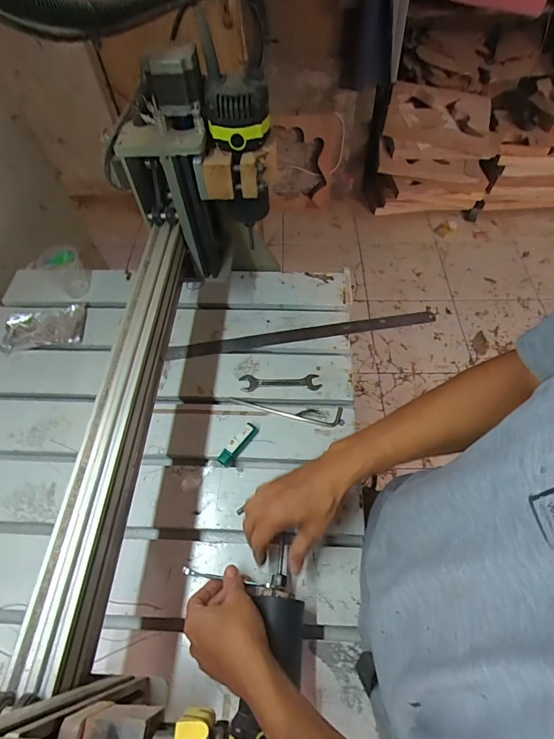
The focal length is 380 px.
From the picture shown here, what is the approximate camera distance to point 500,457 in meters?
0.24

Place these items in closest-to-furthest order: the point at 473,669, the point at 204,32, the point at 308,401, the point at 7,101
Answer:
1. the point at 473,669
2. the point at 204,32
3. the point at 308,401
4. the point at 7,101

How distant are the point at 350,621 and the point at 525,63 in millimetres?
2326

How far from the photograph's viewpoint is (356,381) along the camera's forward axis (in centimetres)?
152.9

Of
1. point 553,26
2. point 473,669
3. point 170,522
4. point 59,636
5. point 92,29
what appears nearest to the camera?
point 473,669

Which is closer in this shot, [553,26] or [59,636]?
[59,636]

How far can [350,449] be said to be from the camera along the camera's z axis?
1.457 ft

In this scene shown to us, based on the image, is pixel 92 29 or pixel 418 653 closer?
pixel 418 653

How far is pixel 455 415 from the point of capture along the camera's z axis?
1.324 ft

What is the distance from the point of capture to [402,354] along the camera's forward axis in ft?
5.15

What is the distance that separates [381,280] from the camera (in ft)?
5.93

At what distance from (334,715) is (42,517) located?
448 millimetres

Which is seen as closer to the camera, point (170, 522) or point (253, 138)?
point (253, 138)

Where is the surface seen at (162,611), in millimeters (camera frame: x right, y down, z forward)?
(-144, 303, 477)

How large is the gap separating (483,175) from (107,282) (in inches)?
69.70

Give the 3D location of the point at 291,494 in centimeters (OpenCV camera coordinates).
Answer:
(1.6, 14.2, 43.1)

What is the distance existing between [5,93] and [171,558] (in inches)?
49.53

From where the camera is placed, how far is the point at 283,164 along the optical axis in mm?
1917

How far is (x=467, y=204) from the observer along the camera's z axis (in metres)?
1.89

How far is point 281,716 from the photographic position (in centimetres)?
31.1

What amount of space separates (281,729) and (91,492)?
0.25m

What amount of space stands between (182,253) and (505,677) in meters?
0.57

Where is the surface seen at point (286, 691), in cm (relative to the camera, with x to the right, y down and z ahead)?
(0.8, 27.9, 33.0)
